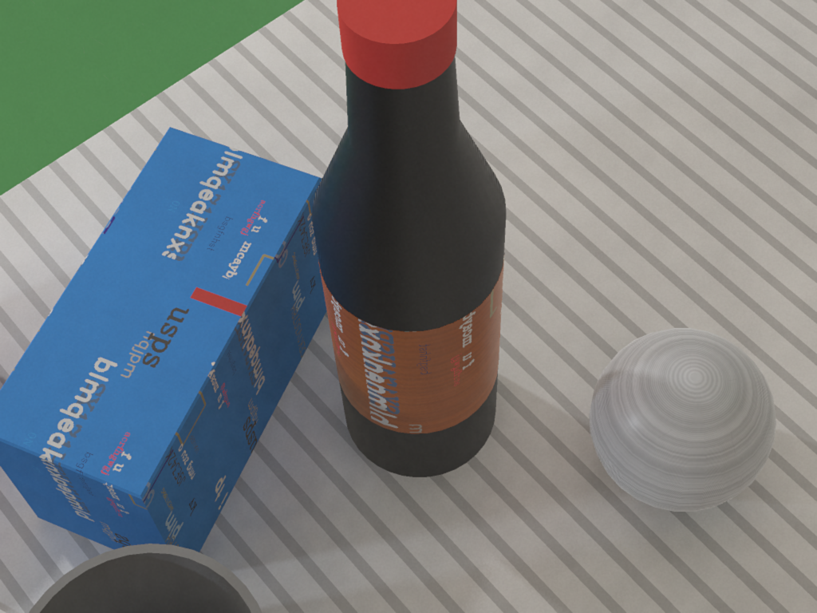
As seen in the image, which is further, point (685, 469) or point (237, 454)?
point (237, 454)

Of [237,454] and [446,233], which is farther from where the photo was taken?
[237,454]

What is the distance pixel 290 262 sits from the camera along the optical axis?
1.610 ft

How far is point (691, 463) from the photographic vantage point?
0.458 metres

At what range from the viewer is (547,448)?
0.521 metres

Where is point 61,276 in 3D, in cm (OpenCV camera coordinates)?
(-14.7, -1.3, 56.8)

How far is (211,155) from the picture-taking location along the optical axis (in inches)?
19.61

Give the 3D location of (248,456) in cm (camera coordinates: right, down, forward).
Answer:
(-6.2, 5.8, 52.0)

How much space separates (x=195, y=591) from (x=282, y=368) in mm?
106

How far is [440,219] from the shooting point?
38.2cm

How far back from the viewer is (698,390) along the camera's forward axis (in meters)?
0.457

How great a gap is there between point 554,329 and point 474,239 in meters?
0.161

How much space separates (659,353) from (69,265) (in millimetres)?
256

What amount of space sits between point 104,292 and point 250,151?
149mm

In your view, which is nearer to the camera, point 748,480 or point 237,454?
point 748,480

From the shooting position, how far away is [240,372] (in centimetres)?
47.9

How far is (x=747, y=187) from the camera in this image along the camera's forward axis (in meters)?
0.580
